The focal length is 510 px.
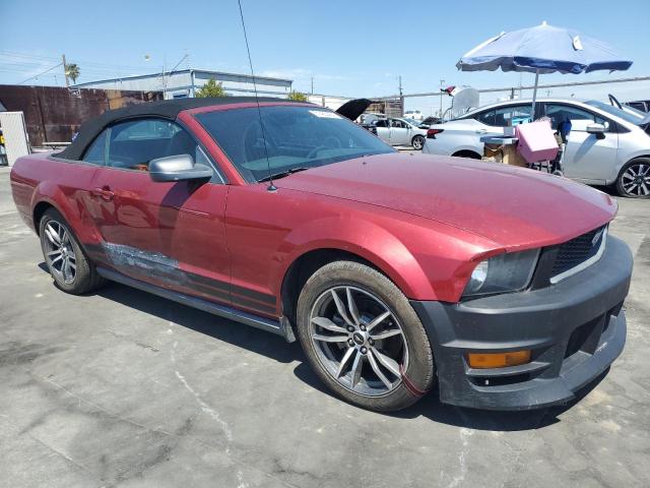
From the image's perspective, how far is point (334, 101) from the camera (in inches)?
1710

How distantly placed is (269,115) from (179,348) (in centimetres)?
165

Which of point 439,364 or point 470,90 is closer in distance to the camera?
point 439,364

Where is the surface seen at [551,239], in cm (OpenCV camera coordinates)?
(96, -2, 214)

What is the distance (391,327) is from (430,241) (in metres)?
0.51

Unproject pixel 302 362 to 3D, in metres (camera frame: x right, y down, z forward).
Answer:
(-0.14, 0.71, 3.05)

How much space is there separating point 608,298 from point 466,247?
0.78 m

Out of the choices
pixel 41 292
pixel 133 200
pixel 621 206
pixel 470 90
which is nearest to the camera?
pixel 133 200

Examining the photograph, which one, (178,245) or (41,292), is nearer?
(178,245)

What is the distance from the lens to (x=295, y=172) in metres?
2.93

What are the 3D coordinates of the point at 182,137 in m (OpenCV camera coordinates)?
(-0.90, -0.67, 3.20)

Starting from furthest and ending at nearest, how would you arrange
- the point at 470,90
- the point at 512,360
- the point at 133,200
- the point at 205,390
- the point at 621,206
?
1. the point at 470,90
2. the point at 621,206
3. the point at 133,200
4. the point at 205,390
5. the point at 512,360

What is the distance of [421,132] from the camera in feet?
70.4

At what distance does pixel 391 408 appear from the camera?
243 centimetres

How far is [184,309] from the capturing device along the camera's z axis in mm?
3916

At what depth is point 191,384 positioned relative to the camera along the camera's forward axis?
2.84 m

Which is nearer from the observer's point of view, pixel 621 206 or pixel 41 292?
pixel 41 292

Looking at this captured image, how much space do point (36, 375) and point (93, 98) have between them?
90.4 feet

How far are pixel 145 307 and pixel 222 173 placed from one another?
1.66 metres

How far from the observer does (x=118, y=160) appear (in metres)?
3.68

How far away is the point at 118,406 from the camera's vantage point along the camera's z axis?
2654 mm

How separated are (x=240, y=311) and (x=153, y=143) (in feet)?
4.53

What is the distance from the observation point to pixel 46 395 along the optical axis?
278 cm
